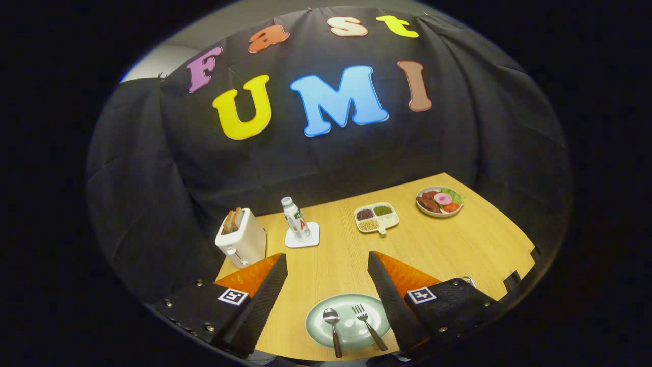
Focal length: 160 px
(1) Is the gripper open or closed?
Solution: The gripper is open.
(2) From where the camera is, is point (339,154) the more distant one compared to point (347,105)?
Solution: yes
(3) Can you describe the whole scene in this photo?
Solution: A gripper reaches over a light wooden table set with a toaster holding bread, a white bottle on a coaster, a divided dish, a bowl of food, and a pale green plate with a spoon and fork. Behind the table hangs a black curtain with colourful letters spelling "Fast UMI". The view is circular, as if through a fisheye lens.
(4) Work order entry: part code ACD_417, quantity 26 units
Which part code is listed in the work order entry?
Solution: ACD_417
(5) Looking at this photo, what's the depth of the white coaster near (314,239)? Report lengths in mm.
Solution: 546
(6) Now determine: point (218,211) or the point near (459,250), which is farther from the camera?
Solution: point (218,211)
(7) how much farther is point (458,189) compared to point (245,118)
Report lengths in mm.
Solution: 150
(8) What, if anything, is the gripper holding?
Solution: The gripper isn't holding anything.
